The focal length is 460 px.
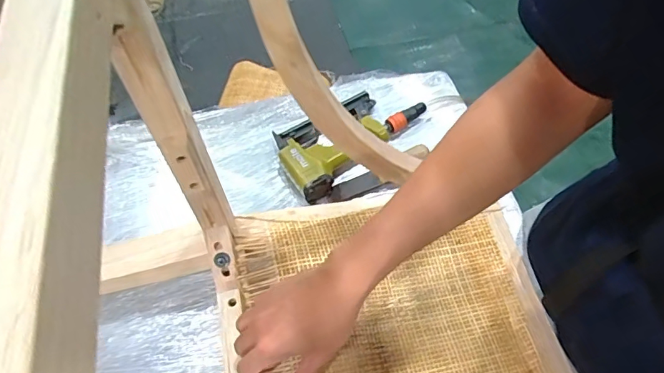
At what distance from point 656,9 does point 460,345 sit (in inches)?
16.48

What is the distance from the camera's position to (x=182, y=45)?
186.0 cm

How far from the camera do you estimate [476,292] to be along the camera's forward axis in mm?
593

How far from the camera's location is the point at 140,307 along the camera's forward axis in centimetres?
61.9

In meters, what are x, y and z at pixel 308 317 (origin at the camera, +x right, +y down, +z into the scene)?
(-0.021, 0.117, 0.408)

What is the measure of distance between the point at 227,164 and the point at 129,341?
11.34 inches

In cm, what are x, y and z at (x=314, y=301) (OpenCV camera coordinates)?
(-1.6, 10.3, 40.9)

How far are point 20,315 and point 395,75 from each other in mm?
791

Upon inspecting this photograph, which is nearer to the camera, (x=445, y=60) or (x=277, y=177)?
(x=277, y=177)

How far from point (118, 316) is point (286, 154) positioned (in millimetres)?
320

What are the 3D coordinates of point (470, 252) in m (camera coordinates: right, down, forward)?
(0.187, 0.088, 0.618)

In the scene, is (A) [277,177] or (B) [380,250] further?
(A) [277,177]

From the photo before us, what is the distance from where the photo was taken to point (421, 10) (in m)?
2.074

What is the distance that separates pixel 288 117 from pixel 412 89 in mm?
228

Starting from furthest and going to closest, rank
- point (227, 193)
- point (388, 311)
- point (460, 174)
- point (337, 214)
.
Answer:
point (227, 193) → point (337, 214) → point (388, 311) → point (460, 174)

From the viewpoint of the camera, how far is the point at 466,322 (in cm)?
57.0

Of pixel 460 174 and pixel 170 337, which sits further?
pixel 170 337

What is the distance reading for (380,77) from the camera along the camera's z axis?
85.2 centimetres

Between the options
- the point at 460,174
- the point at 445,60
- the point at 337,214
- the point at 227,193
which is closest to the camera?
the point at 460,174

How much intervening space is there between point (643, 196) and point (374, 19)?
1.841 meters

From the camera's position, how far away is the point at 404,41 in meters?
1.952

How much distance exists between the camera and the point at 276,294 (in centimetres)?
43.2

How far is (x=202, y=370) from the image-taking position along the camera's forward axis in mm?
576
